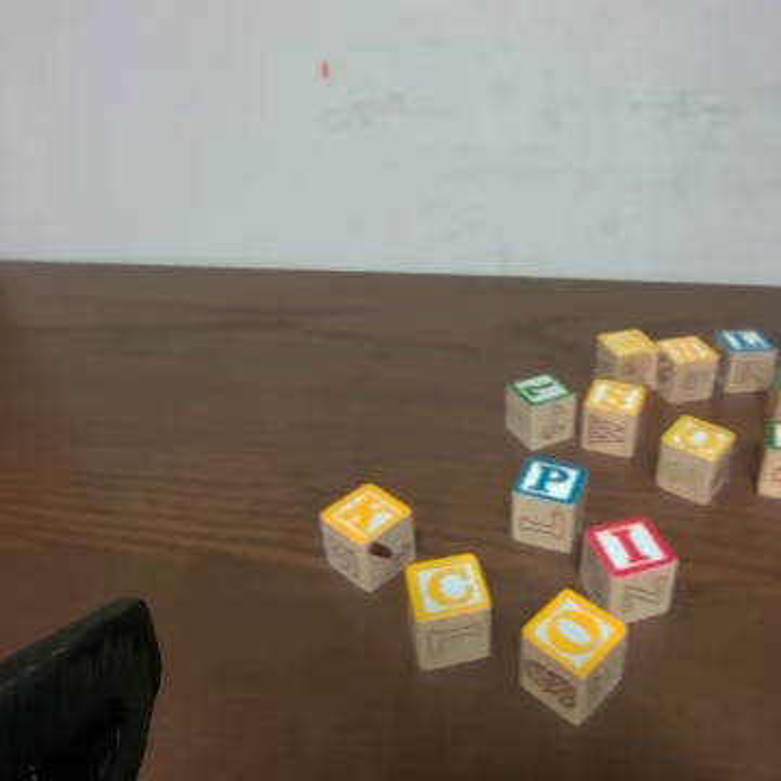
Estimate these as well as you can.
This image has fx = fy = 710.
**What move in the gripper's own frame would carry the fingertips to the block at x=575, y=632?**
0.032 meters to the right; 0.121 meters down; 0.123 meters forward.

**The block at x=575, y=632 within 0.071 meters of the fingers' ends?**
Nope.

